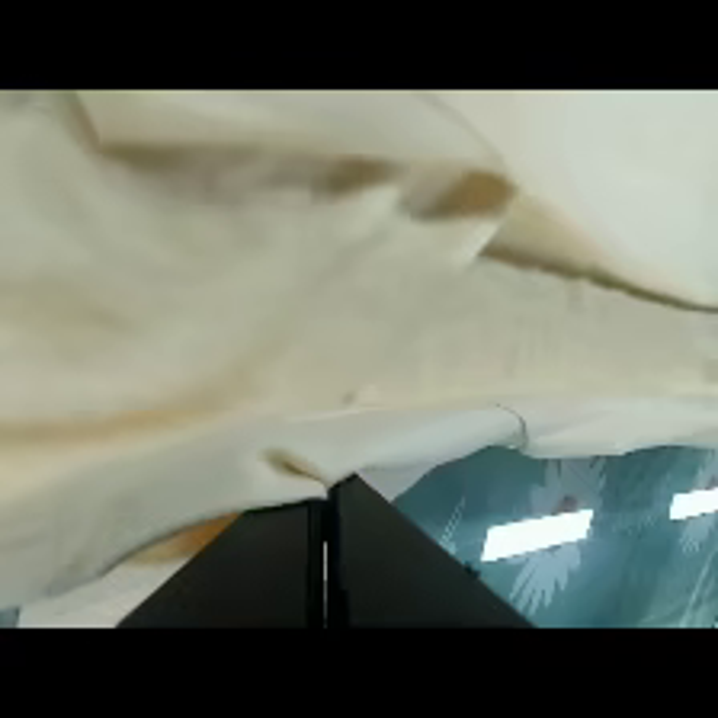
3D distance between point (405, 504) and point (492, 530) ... 9 centimeters
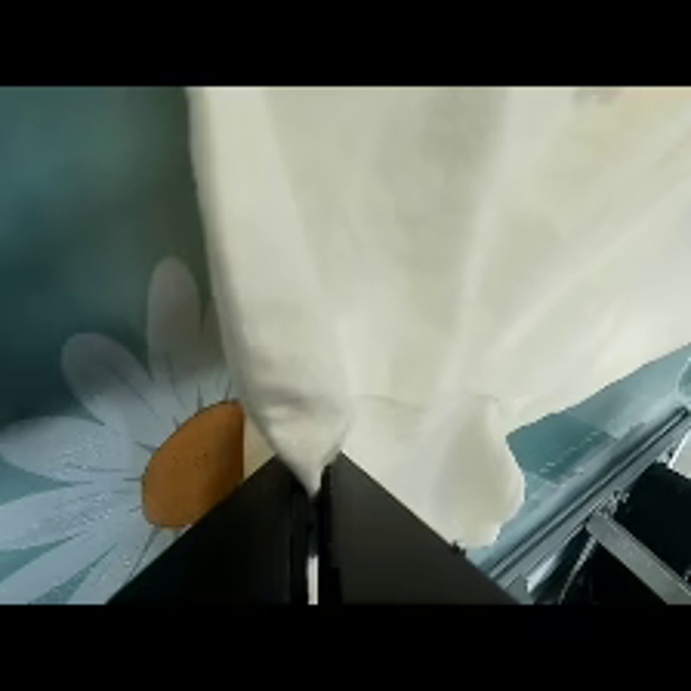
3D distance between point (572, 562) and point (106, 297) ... 61 centimeters
